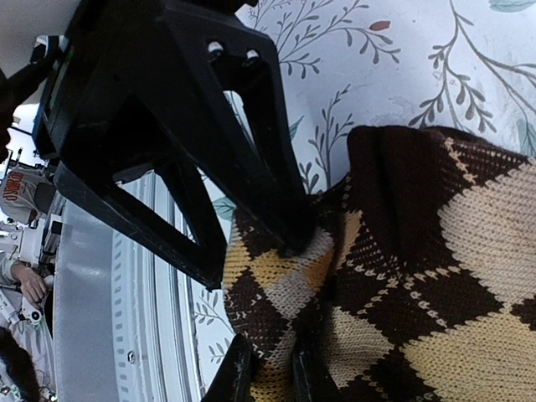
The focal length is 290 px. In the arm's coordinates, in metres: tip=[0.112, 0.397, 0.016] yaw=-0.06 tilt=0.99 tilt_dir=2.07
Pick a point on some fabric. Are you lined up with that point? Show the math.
Fabric: at (412, 285)
Going straight down, the gripper lands at: (273, 344)
Gap right in the picture ≈ 0.050 m
Gap up in the picture ≈ 0.018 m
Picture right, in the arm's axes = (cos(yaw), sin(yaw)) = (cos(-0.06), sin(-0.06)) = (0.998, -0.060)
Picture up, in the arm's axes = (-sin(yaw), cos(yaw)) = (0.060, 0.998)
Move = gap right · picture right + gap up · picture up = 0.050 · (0.998, -0.060) + 0.018 · (0.060, 0.998) = (0.051, 0.015) m
New position = tip + move = (0.112, 0.397) + (0.051, 0.015) = (0.163, 0.412) m
Length of the move = √(0.051² + 0.015²) = 0.053 m
Lined up (within 0.02 m)? 0.053 ≥ 0.02, so no
